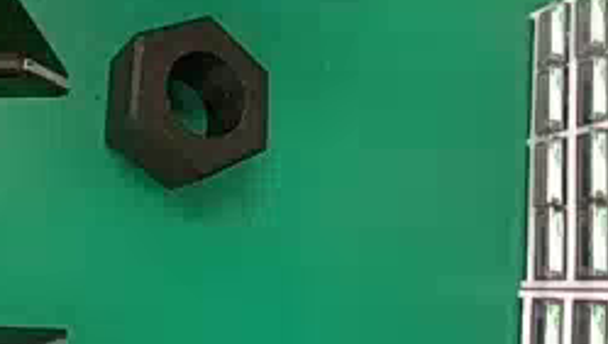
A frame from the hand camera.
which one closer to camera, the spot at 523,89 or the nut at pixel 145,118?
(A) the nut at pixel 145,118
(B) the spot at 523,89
A
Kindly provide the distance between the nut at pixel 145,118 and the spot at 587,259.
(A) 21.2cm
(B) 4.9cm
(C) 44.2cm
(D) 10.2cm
C
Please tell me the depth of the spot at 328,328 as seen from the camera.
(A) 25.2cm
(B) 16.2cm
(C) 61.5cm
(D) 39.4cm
D
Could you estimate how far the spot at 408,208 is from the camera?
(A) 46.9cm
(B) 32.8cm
A
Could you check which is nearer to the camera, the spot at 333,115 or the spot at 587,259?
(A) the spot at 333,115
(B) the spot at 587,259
A
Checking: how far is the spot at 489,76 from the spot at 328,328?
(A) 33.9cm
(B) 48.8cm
A
